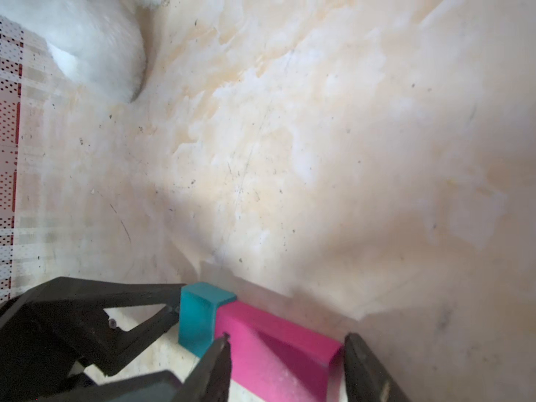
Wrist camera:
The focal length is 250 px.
Query: Is the magenta block inside 0.7 in of the manipulator's finger tips? Return JSON.
Result: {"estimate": true}
